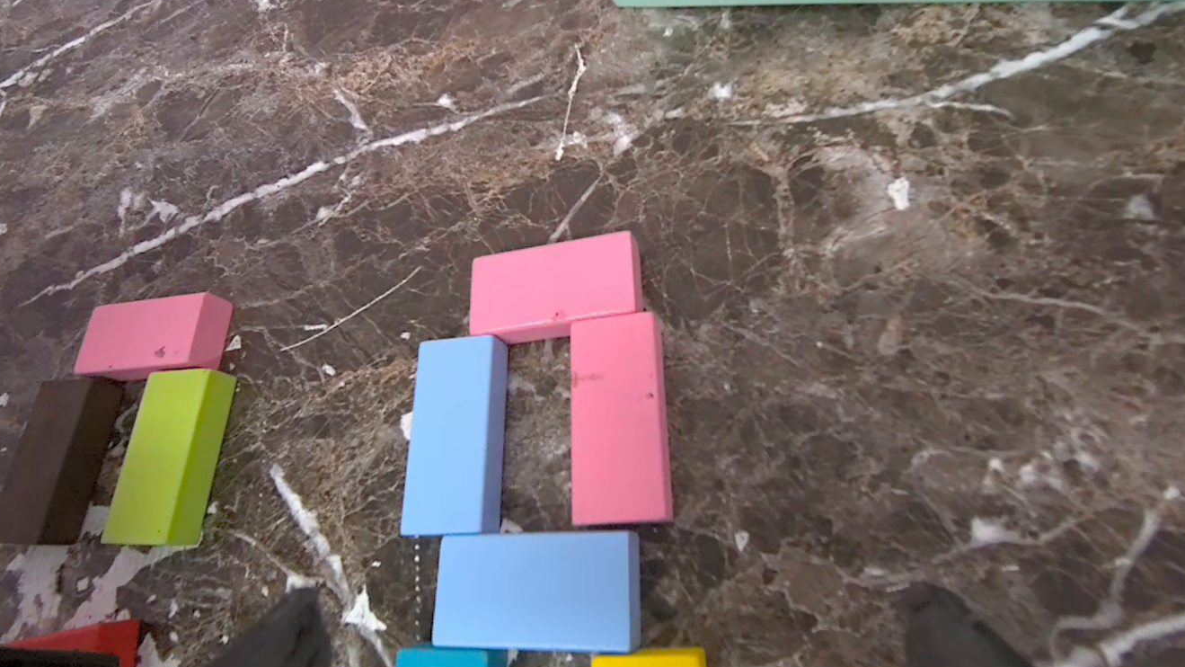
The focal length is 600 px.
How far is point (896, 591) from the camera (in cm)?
16.7
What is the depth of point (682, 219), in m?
0.225
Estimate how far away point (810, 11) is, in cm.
24.4
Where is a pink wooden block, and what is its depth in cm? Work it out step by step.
Location: (172, 332)
Edges: (81, 346), (228, 329)
Span in the image = √((228 - 81)² + (346 - 329)²) = 148 px
Real span ≈ 6.6 cm
Distance from the camera = focal length · real span / span in the image = 600 · 6.6 / 148 = 26.8 cm
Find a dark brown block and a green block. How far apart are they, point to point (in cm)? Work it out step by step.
Dark brown block: at (52, 482), depth ≈ 23.7 cm
Green block: at (183, 406), depth ≈ 23.4 cm
Difference in the image plane ≈ 6.1 cm
Depth difference = 23.7 - 23.4 = 0.3 cm
Total distance = √(difference in the image plane² + depth difference²) = √(6.1² + 0.3²) = 6.1 cm
